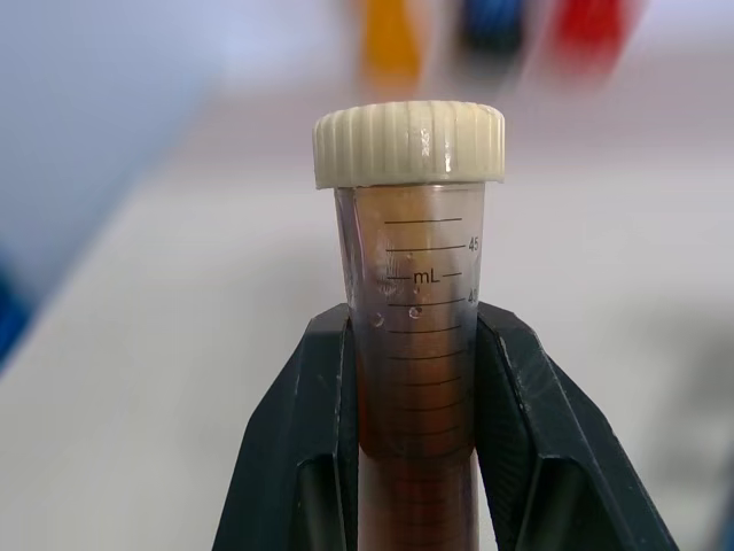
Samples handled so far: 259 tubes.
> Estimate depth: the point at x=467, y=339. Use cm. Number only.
7.9
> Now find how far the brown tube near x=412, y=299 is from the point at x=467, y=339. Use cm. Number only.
1.3
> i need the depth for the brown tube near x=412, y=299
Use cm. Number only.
7.4
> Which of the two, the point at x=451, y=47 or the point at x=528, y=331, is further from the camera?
point at x=451, y=47
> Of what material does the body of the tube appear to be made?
The body of the tube appears to be made of clear plastic.
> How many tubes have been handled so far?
259 tubes
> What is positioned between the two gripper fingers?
A capped tube containing brownish liquid
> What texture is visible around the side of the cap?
Vertical ridges
